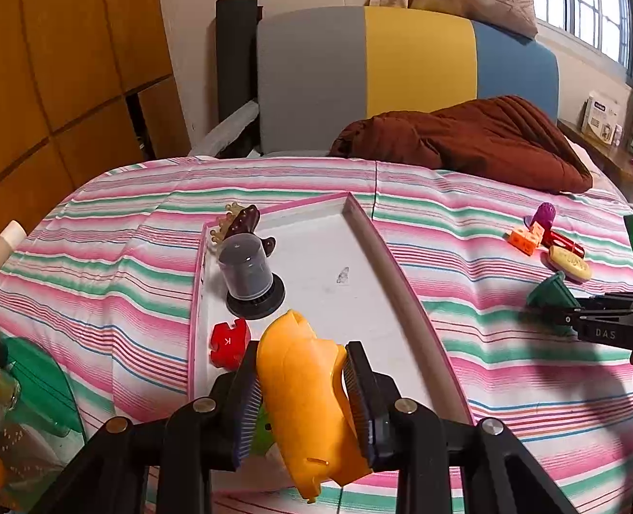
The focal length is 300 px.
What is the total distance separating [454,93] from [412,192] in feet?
2.219

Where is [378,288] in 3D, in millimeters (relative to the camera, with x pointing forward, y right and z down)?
(279, 59, 30)

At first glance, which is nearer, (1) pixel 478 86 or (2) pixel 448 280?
(2) pixel 448 280

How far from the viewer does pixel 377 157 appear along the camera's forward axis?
50.1cm

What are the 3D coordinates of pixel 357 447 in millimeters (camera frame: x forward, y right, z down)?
(78, 13, 59)

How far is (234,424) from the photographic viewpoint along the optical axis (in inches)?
2.60

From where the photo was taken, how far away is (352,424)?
83mm

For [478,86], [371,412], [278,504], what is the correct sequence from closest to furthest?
[371,412], [278,504], [478,86]

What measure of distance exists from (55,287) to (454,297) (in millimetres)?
529

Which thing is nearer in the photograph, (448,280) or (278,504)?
(278,504)

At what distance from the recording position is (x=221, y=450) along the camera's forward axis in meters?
0.059

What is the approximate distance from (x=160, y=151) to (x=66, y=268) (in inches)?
36.54

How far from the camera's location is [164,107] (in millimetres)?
1077

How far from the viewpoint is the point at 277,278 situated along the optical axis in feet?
0.940

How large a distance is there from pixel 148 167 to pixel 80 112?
1.421ft

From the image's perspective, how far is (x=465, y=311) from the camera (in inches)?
10.09

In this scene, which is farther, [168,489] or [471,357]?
[471,357]

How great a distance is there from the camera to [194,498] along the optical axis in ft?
0.132

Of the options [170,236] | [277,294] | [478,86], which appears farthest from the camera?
[478,86]

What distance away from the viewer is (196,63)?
108.0 cm

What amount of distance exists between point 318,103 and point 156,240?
2.503ft

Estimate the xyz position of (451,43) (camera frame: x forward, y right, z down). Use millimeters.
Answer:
(705, 446, -698)

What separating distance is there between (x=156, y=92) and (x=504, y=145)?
126.9 centimetres
